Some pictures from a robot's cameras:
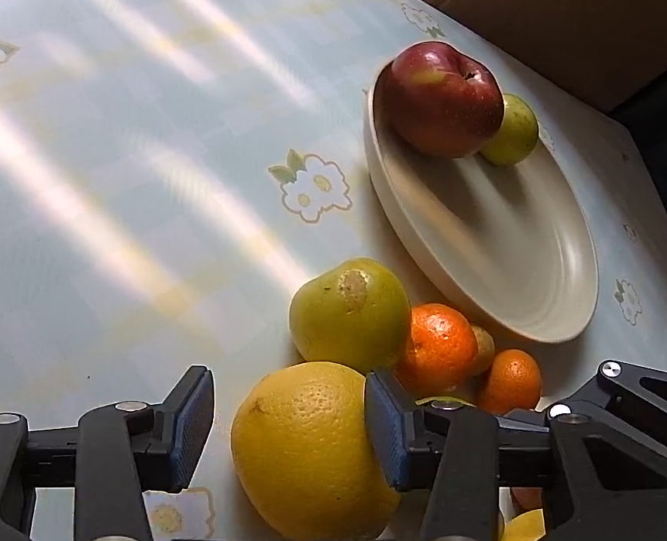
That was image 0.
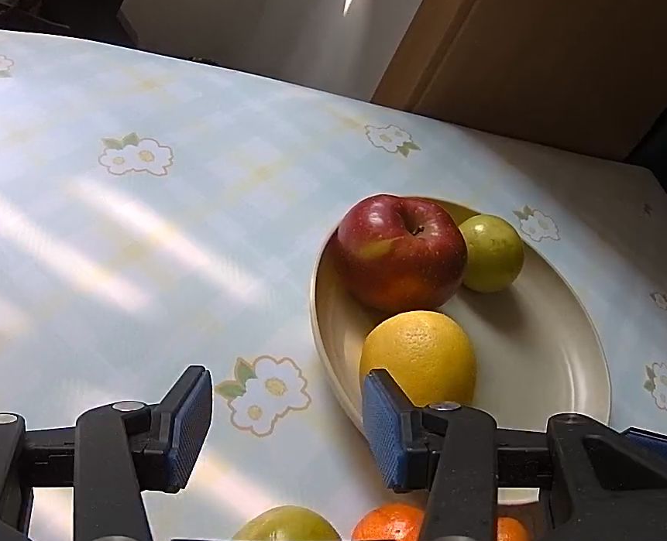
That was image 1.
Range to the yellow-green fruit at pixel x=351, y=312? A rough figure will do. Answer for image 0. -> 20 centimeters
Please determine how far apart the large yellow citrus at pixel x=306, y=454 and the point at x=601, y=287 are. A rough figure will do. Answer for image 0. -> 34 centimeters
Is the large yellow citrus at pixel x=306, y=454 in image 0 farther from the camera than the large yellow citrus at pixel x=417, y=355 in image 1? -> No
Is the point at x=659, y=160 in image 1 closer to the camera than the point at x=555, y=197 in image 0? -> No
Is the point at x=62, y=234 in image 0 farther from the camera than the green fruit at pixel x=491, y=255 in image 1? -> No
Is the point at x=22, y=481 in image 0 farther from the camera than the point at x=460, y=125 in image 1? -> No
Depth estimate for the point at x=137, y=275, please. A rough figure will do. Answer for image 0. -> 20 centimeters
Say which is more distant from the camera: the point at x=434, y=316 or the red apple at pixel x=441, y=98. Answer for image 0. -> The red apple at pixel x=441, y=98
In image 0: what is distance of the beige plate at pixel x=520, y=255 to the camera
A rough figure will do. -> 35 centimeters
